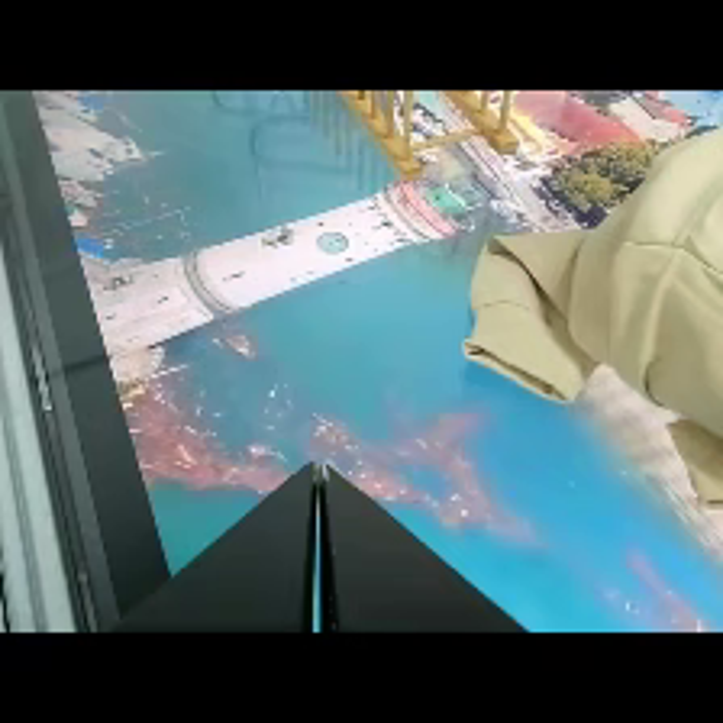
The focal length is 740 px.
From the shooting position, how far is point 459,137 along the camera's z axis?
2.667 ft

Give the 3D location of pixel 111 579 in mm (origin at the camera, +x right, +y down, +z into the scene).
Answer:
(-138, 122, 509)

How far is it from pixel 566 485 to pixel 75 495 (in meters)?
0.358

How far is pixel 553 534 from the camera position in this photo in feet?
1.659

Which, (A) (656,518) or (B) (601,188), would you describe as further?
(B) (601,188)

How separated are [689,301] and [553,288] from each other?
0.492 feet

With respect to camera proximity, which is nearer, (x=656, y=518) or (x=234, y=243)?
(x=656, y=518)

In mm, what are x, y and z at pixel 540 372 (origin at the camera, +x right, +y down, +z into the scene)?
(180, -23, 587)

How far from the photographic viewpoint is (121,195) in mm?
781

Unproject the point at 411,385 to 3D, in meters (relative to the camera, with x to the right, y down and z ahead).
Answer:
(0.079, -0.013, 0.595)

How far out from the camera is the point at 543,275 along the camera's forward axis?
0.654 metres

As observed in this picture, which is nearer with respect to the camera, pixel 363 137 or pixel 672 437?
pixel 672 437

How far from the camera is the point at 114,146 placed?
0.841 metres

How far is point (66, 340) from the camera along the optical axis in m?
0.656

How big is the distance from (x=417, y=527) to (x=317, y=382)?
15.3cm

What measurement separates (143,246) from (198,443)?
25.3 centimetres

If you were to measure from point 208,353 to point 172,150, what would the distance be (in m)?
0.317

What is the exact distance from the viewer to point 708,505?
513 mm

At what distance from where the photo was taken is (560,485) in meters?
0.529

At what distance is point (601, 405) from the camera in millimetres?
570

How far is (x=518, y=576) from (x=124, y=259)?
18.30 inches
